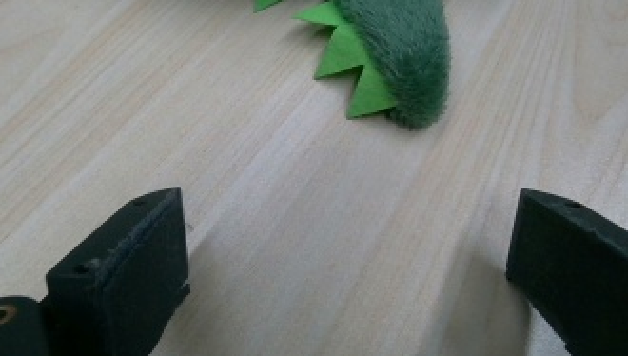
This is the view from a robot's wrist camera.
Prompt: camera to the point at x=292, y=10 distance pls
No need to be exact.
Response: roughly 6 inches

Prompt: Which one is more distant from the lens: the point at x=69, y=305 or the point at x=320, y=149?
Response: the point at x=320, y=149

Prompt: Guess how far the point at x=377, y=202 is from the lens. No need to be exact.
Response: roughly 4 inches

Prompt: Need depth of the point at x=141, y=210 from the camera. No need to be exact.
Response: roughly 3 inches

